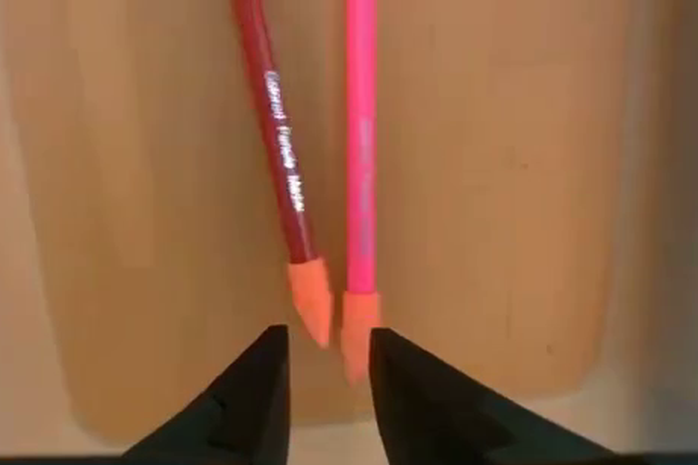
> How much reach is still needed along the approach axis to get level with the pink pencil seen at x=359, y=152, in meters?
about 0.042 m
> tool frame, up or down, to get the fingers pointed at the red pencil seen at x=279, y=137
up
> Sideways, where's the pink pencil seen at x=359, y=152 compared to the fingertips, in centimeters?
right: 1.1 cm
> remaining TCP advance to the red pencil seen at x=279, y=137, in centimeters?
about 3.8 cm
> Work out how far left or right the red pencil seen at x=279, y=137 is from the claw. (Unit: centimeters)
left: 1.1 cm
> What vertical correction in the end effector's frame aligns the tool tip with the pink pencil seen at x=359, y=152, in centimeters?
up: 3.8 cm
